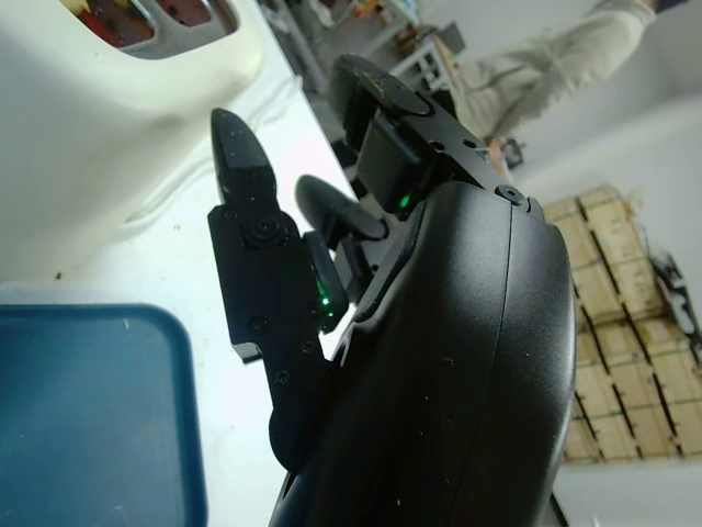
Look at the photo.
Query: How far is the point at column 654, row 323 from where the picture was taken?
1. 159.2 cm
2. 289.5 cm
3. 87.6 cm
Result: 2. 289.5 cm
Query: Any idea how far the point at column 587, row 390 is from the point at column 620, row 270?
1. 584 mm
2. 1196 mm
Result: 2. 1196 mm
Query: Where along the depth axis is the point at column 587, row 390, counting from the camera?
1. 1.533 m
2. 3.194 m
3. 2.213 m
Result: 2. 3.194 m
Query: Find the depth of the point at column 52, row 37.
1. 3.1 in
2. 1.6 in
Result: 1. 3.1 in
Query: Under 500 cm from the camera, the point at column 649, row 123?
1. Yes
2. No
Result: 1. Yes
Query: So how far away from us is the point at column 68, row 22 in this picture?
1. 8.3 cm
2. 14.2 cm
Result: 1. 8.3 cm
